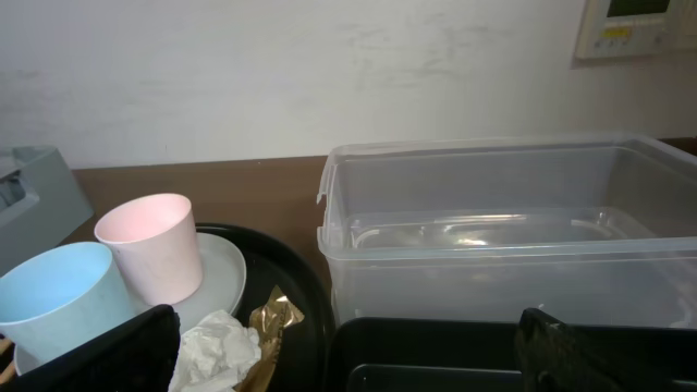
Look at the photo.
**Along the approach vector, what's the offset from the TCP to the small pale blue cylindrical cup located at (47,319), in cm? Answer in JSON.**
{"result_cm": 8.8}

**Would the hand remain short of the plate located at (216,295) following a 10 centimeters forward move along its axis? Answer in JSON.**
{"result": true}

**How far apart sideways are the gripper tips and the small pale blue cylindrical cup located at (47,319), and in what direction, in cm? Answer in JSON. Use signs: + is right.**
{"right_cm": -18.1}

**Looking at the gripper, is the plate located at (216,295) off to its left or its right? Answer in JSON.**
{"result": "left"}

